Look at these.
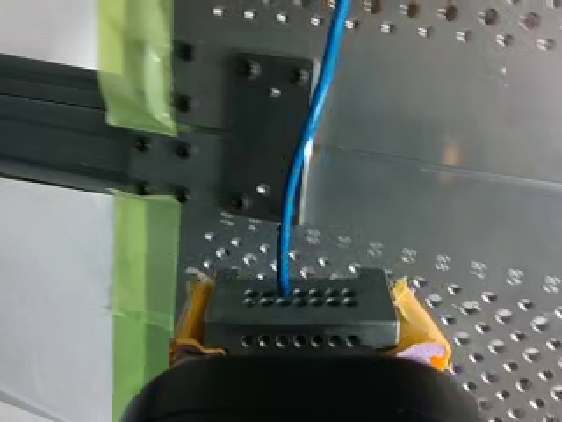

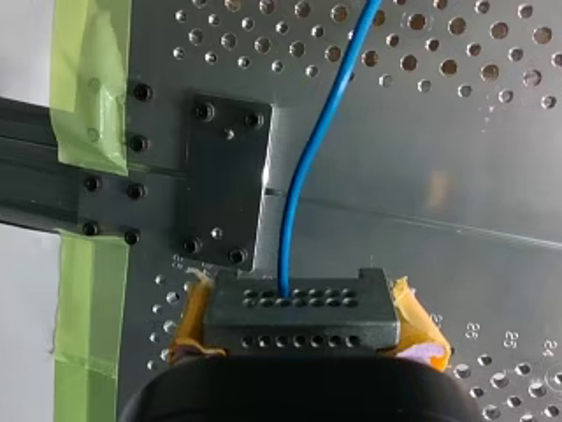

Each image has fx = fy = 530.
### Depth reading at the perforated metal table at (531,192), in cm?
26.8 centimetres

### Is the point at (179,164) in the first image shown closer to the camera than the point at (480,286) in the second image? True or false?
False

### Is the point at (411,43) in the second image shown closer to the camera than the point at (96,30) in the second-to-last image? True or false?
True

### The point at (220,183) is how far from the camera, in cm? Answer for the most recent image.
31.3 centimetres

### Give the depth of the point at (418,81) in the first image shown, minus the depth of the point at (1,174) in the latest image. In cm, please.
-7.9 centimetres

